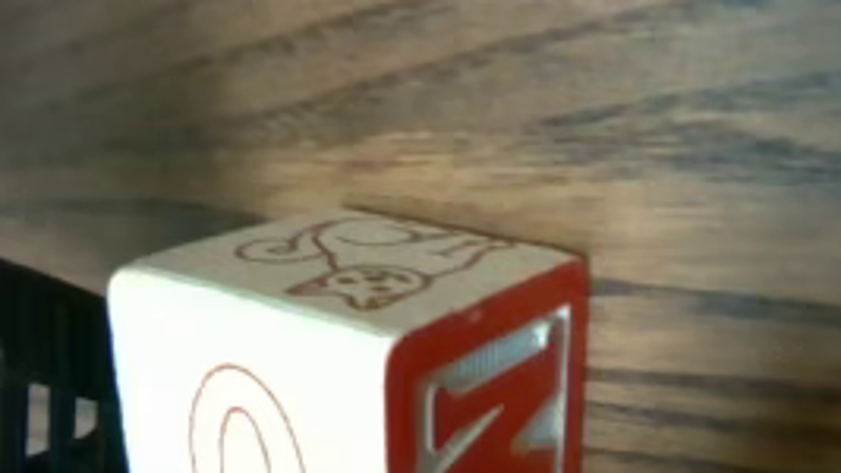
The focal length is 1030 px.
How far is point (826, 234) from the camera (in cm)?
8.3
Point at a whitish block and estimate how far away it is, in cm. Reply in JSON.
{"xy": [348, 345], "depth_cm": 7.3}
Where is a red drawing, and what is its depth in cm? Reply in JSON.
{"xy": [382, 256], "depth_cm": 9.1}
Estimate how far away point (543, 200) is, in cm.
9.7
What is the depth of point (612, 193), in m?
0.093
